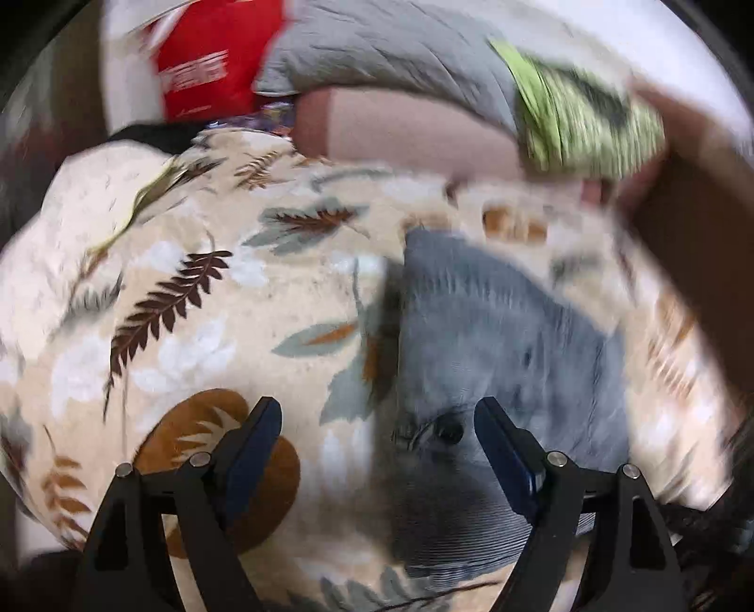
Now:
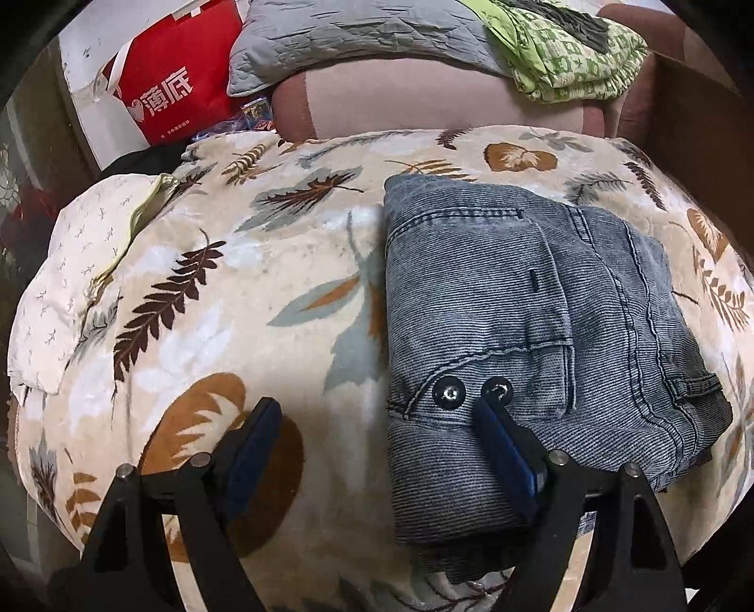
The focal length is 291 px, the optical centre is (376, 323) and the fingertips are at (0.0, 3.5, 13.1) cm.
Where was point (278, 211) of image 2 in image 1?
[286, 234]
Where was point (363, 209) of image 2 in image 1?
[369, 258]
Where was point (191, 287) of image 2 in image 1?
[193, 292]
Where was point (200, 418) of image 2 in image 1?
[201, 428]
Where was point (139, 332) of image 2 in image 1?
[139, 328]
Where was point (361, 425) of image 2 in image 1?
[349, 455]
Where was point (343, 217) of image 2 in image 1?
[350, 261]
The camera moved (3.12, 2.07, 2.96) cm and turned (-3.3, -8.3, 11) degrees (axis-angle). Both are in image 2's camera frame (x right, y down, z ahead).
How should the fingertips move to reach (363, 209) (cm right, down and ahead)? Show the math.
Match in image 1: (369, 258)
Lens distortion: small
Without the rotation = (369, 258) rotated by (3.3, 8.3, -11) degrees = (397, 238)
Shift in x = 397 - 363 = 34 px
Pixels from centre = 397 - 376 = 21 px
Depth = (focal length · move right - pixels from centre · move ahead) / shift = (291 · 3.12 - 21 · 2.96) / 34 = (907.92 - 62.16) / 34 = 845.76 / 34 = 24.9 cm
Right of the camera ≈ -1.2 cm
Down from the camera ≈ -10.3 cm
Offset = (right, down, depth) - fingertips = (-1.2, -10.3, 24.9) - (0.0, 3.5, 13.1) = (-1.2, -13.8, 11.8) cm
If I closed now, would that point be between the fingertips? no
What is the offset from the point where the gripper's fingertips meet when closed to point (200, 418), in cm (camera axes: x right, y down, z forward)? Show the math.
Match in image 1: (201, 428)
Lens distortion: noticeable, but triangulation still works here
Without the rotation = (201, 428) rotated by (3.3, 8.3, -11) degrees = (276, 428)
Shift in x = 276 - 200 = 76 px
Pixels from centre = 276 - 376 = -100 px
Depth = (focal length · move right - pixels from centre · move ahead) / shift = (291 · 3.12 - (-100) · 2.96) / 76 = (907.92 - (-296)) / 76 = 1203.92 / 76 = 15.8 cm
Right of the camera ≈ -11.5 cm
Down from the camera ≈ 6.2 cm
Offset = (right, down, depth) - fingertips = (-11.5, 6.2, 15.8) - (0.0, 3.5, 13.1) = (-11.5, 2.7, 2.7) cm
If I closed now, would that point be between the fingertips? no
